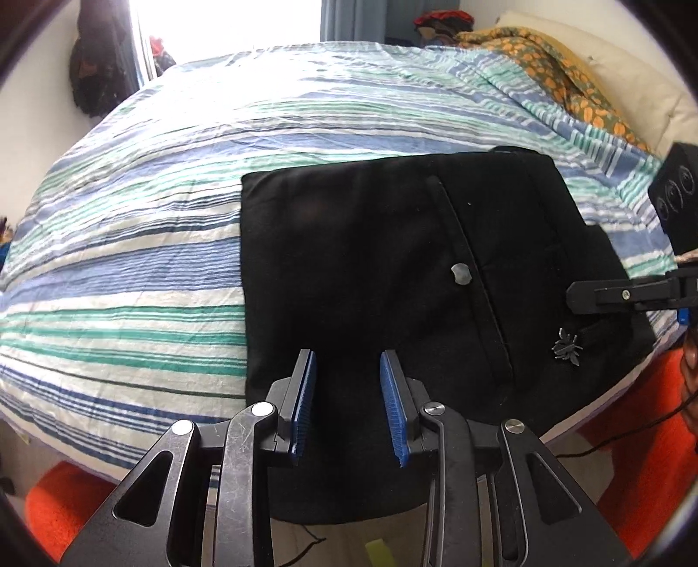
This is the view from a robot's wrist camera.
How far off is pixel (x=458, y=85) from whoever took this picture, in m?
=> That's 0.642 meters.
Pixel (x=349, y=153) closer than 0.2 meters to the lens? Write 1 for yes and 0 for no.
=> 0
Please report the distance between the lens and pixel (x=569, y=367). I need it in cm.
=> 12.4 centimeters or so.
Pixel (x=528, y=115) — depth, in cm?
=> Around 53.3 centimeters.
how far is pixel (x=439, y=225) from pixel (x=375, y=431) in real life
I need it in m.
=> I get 0.121 meters.
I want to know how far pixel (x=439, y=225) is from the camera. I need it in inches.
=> Around 6.0 inches.
